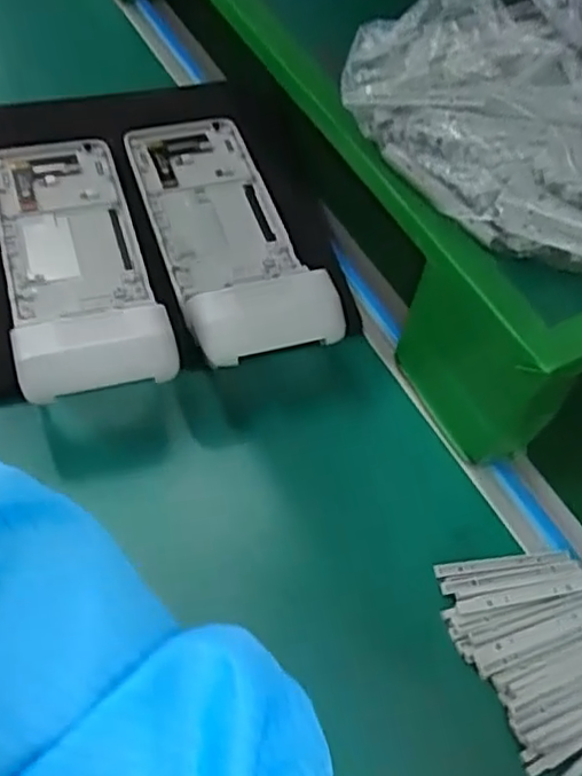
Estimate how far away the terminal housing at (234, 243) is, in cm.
45.6
